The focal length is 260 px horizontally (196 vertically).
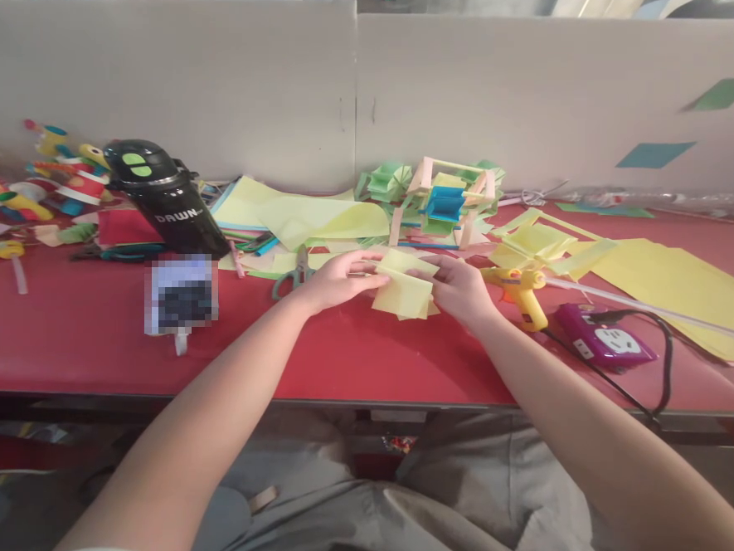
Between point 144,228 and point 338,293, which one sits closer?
point 338,293

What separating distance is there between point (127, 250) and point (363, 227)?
437mm

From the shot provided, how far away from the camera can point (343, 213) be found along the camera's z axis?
489 mm

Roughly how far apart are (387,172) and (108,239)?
557 millimetres

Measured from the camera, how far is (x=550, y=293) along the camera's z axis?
16.63 inches

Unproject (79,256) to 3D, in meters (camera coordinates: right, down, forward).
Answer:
(-0.519, -0.045, 0.445)

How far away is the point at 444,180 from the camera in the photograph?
0.515m

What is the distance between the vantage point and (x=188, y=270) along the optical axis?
35.4cm

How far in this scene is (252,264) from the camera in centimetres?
44.1

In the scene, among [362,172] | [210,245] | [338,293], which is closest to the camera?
[338,293]

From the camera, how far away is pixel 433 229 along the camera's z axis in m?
0.471

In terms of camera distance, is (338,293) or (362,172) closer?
(338,293)

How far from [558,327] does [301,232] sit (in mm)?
453

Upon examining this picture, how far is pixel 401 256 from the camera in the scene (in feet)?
1.149

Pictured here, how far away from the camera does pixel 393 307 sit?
321mm

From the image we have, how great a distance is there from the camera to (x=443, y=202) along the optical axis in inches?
16.55

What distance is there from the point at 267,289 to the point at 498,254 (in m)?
0.371

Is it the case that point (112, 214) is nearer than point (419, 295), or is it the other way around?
point (419, 295)

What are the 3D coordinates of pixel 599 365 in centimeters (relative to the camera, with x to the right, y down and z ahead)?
(26.8, 13.8, 31.7)

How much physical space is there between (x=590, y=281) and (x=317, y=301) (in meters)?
0.455

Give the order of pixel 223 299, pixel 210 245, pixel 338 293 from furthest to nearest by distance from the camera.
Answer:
pixel 210 245 > pixel 223 299 > pixel 338 293

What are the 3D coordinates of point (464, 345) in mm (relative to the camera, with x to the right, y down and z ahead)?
(116, 111, 321)

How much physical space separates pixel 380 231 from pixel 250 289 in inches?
10.83
